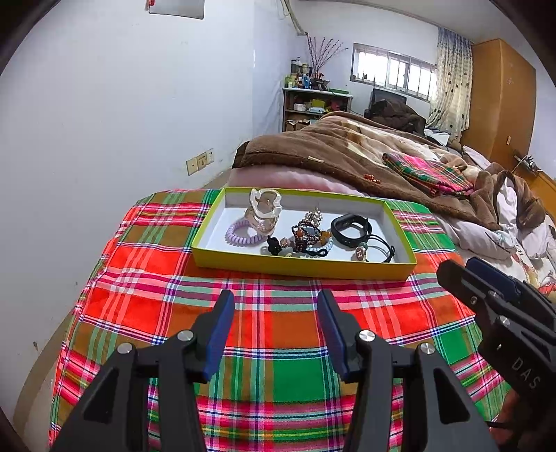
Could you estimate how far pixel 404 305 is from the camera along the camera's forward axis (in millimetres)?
215

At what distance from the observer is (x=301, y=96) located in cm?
201.7

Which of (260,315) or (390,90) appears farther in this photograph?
(390,90)

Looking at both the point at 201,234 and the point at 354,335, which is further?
the point at 201,234

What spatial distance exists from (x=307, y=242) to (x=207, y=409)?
21.9cm

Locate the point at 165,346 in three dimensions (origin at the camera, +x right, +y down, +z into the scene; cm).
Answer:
(-4.4, 4.3, 7.0)

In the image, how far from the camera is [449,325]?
7.27 inches

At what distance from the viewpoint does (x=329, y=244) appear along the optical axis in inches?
11.27

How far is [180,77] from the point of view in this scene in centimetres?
78.0

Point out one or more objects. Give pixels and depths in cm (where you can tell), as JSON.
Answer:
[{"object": "brown blanket", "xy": [330, 153], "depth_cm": 56.8}, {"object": "black wristband", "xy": [351, 226], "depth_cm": 32.5}, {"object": "purple coil hair tie", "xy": [240, 233]}, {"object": "shallow yellow-green box", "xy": [299, 269], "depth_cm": 24.0}, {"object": "plaid cloth", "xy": [278, 330], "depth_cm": 19.7}]

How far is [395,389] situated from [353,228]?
0.24 metres

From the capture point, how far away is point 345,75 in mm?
1881

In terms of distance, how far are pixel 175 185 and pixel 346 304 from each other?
111.3cm

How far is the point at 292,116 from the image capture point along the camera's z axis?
2132 mm

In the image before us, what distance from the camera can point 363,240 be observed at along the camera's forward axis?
11.17 inches

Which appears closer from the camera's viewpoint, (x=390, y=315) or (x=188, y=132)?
(x=390, y=315)

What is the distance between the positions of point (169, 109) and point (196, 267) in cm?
97.8

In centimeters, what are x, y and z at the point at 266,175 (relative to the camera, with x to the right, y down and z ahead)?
(-2.2, -16.1, 52.0)
